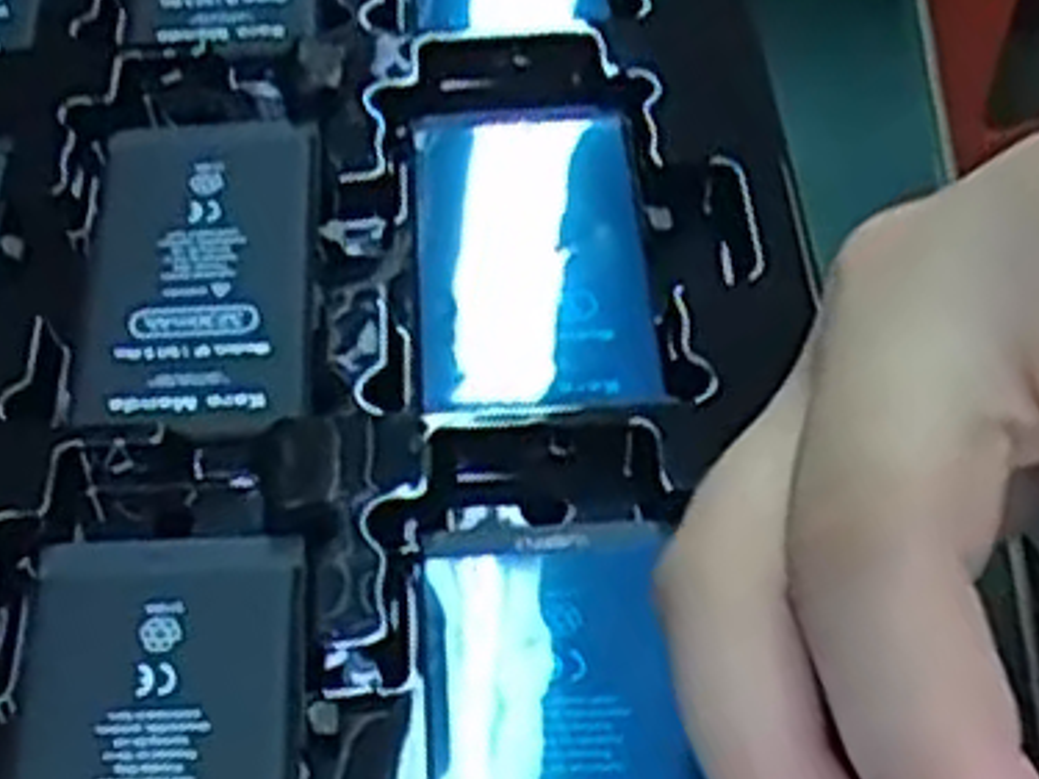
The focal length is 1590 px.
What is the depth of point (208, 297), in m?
0.299
